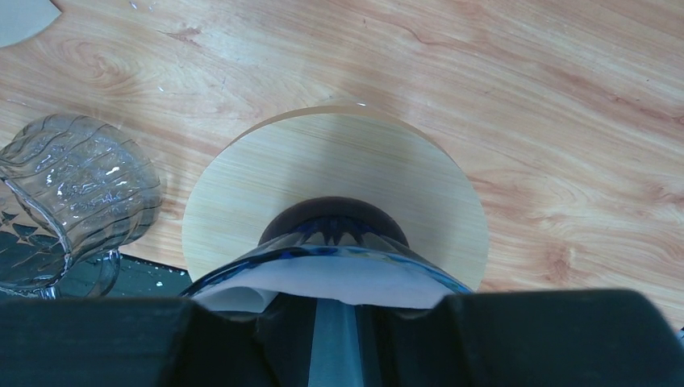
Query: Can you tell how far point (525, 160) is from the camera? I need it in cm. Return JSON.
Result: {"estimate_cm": 27.0}
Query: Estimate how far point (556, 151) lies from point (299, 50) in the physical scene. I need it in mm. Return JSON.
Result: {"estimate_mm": 208}
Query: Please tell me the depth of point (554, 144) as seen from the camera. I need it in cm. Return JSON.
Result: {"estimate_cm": 26.4}
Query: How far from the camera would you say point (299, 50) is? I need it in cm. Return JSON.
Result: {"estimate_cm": 23.7}
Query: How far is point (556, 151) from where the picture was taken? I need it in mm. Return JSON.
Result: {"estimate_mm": 266}
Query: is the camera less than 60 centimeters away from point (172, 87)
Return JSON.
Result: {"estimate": true}
